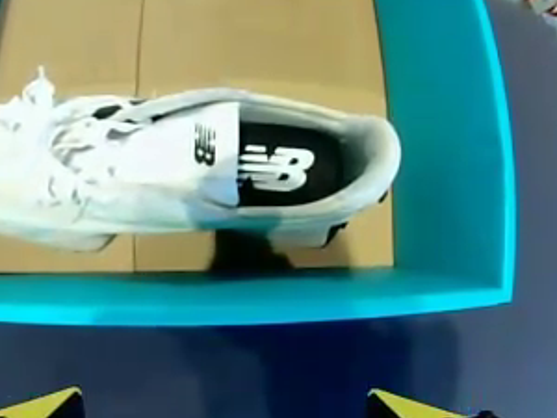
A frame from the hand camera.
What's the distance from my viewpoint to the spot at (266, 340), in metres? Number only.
0.296
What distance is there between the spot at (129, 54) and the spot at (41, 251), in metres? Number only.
0.173
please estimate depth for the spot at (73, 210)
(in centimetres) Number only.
19.5
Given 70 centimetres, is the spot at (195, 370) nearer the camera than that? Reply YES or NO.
YES
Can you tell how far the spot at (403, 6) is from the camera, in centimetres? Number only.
28.7
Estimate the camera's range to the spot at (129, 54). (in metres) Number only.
0.287
